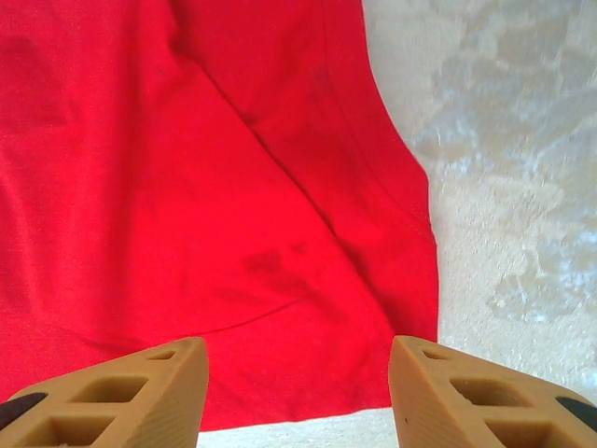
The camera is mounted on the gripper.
How far from the camera would you say pixel [285, 160] is? Tell me briefly.
It's about 17.5 centimetres away.
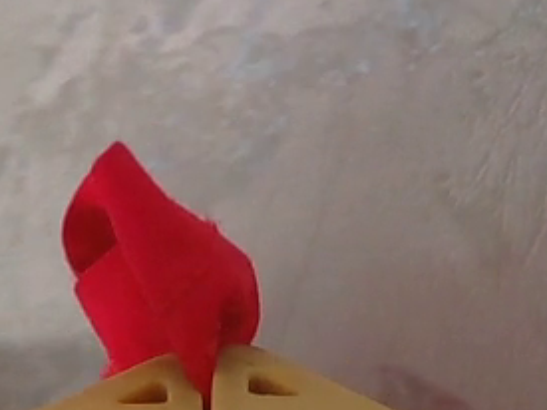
How far from the camera would you say pixel [520, 70] is? Tell me briefly.
It's about 24.9 centimetres away.
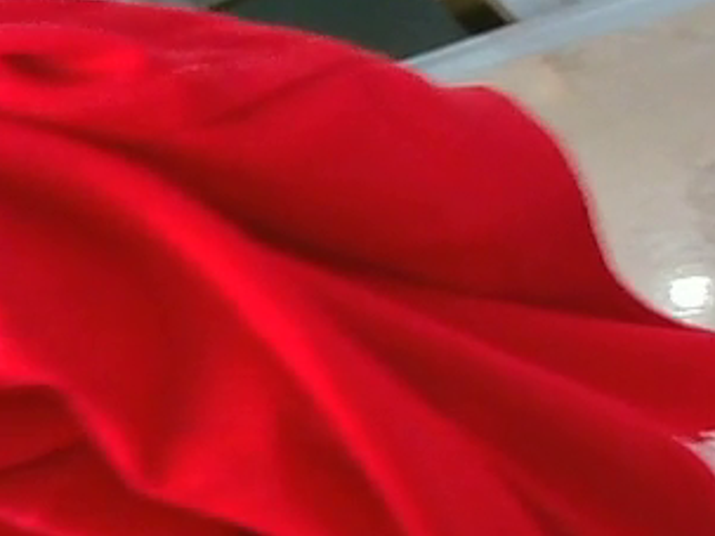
How far from the camera would you say pixel [64, 157] is? Tell me briefly.
It's about 12.8 centimetres away.
